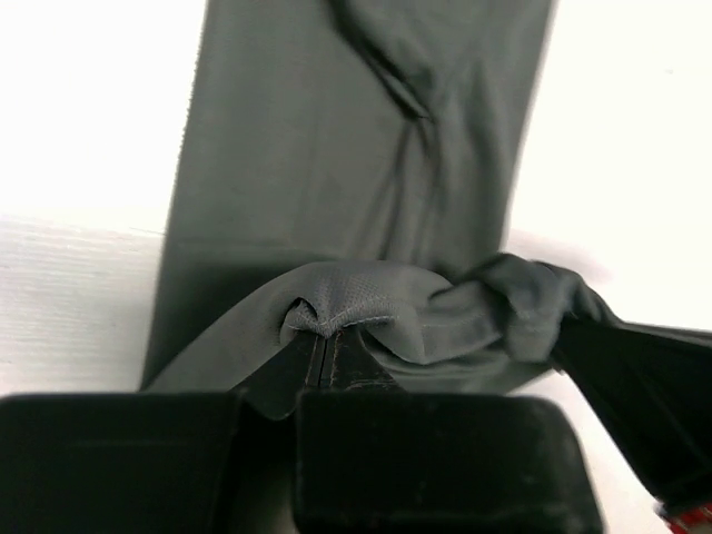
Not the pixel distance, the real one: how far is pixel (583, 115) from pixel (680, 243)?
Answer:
6.5in.
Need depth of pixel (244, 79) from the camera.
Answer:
8.3in.
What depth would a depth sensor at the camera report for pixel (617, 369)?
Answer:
7.3in.
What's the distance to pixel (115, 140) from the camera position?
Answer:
7.6in.
